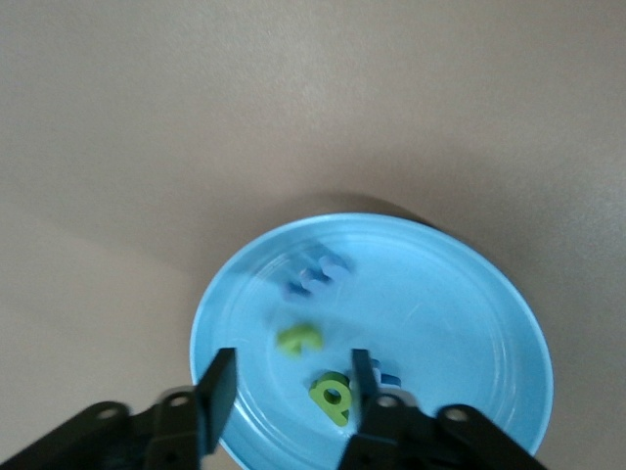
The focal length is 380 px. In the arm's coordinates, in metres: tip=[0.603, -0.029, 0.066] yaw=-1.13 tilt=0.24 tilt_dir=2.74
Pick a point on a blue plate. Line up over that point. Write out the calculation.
Blue plate: at (446, 325)
Where the gripper would land: (318, 316)
Offset right in the image: about 0.074 m
Offset up in the image: about -0.001 m
Image right, in the arm's axes = (cos(yaw), sin(yaw)) = (cos(-1.13), sin(-1.13)) = (0.427, -0.904)
Image up, in the arm's axes = (-sin(yaw), cos(yaw)) = (0.904, 0.427)
Move = offset right * image right + offset up * image up = 0.074 * (0.427, -0.904) + (-0.001) * (0.904, 0.427) = (0.031, -0.067) m
New position = tip + move = (0.603, -0.029) + (0.031, -0.067) = (0.634, -0.096) m
Length of the move = sqrt(0.031^2 + (-0.067)^2) = 0.074 m
Lined up before the move (within 0.02 m)? 0.074 >= 0.02, so no
